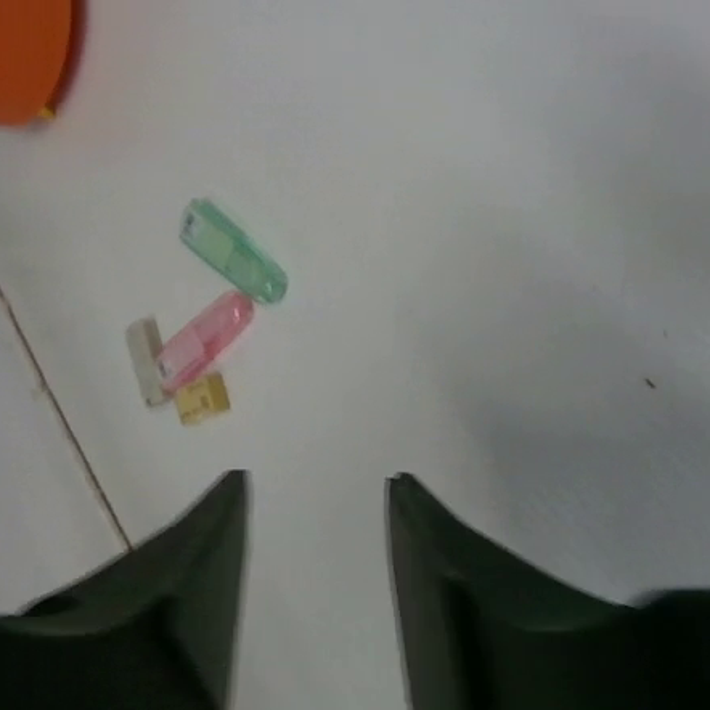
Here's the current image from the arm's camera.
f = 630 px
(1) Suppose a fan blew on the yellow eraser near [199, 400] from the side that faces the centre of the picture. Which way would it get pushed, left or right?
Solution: left
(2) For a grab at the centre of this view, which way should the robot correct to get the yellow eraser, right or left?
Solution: left
